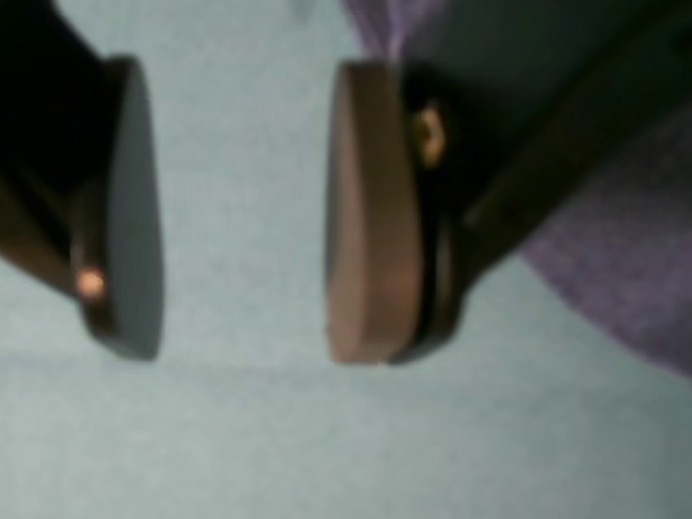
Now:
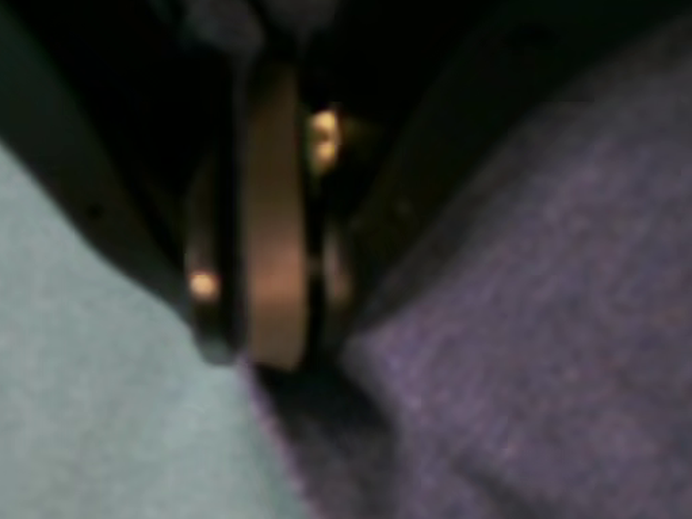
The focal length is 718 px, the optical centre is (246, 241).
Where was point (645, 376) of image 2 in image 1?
out of view
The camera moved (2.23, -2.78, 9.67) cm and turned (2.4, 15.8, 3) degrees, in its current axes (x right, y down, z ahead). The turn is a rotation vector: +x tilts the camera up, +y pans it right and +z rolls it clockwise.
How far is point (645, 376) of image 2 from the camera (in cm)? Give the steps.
Match in image 1: out of view, so can't triangulate
Depth by eye: about 13.0 cm
